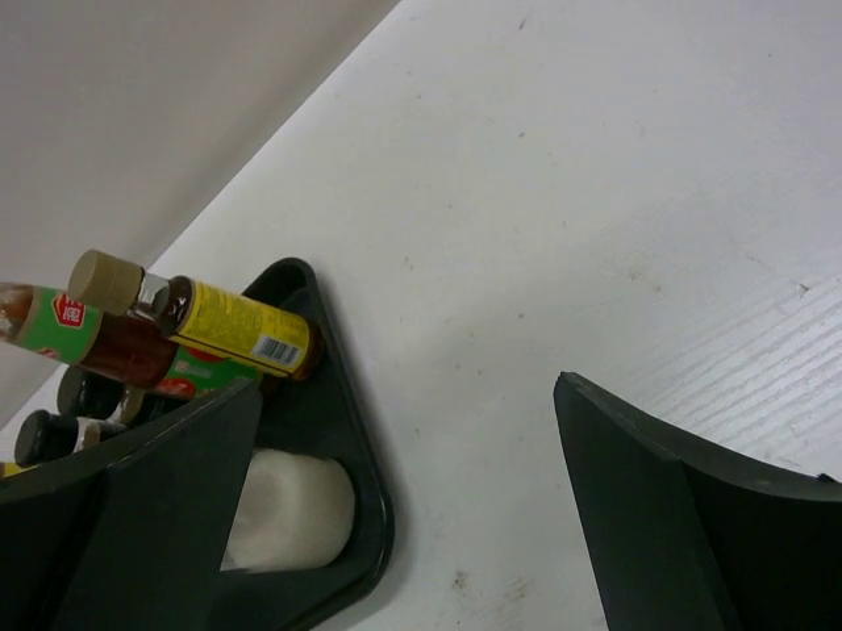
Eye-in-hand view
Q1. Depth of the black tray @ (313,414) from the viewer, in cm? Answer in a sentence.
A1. Its depth is about 34.7 cm.

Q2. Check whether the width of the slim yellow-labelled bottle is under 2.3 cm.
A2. no

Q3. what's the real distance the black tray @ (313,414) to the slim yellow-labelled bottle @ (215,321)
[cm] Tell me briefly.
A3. About 9.3 cm, straight-line.

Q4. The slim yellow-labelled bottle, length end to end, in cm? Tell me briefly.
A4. 15.0 cm end to end.

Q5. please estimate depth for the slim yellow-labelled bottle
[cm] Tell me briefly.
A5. 29.5 cm from the camera.

